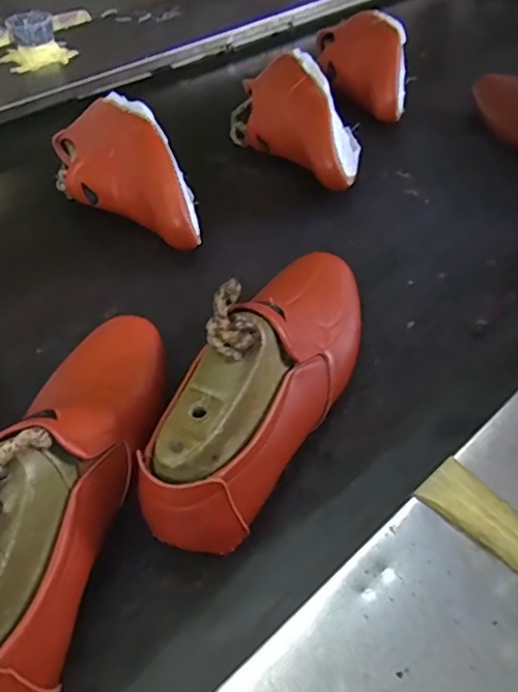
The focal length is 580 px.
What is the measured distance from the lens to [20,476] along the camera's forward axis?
0.955 ft

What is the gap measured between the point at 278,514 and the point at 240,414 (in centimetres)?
8.3

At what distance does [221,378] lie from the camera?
340mm

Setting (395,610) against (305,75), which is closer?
(395,610)

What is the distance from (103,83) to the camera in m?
0.826

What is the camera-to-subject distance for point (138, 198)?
546 millimetres

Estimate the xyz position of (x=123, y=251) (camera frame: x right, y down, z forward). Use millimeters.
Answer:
(-131, -91, 561)

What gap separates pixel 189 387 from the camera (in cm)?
33.9

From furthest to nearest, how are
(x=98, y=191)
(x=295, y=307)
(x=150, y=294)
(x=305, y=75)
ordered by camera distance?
(x=305, y=75), (x=98, y=191), (x=150, y=294), (x=295, y=307)

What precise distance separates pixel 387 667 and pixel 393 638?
13mm

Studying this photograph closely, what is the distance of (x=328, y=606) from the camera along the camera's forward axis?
0.966 ft

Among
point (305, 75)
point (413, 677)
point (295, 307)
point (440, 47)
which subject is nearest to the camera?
point (413, 677)

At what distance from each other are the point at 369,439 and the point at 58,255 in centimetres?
34.4

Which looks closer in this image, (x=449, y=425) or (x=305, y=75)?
(x=449, y=425)

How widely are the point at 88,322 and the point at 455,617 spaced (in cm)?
36.1

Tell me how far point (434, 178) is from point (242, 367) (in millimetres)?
418

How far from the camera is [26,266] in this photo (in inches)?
21.42

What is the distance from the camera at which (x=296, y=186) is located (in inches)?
24.83

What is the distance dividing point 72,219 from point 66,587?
40.7 cm

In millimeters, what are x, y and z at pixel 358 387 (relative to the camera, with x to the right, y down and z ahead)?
(77, 32, 448)

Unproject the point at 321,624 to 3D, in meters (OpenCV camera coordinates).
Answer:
(0.031, 0.138, 0.289)

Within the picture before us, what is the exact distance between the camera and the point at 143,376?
388 millimetres

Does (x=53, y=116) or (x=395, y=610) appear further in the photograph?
(x=53, y=116)
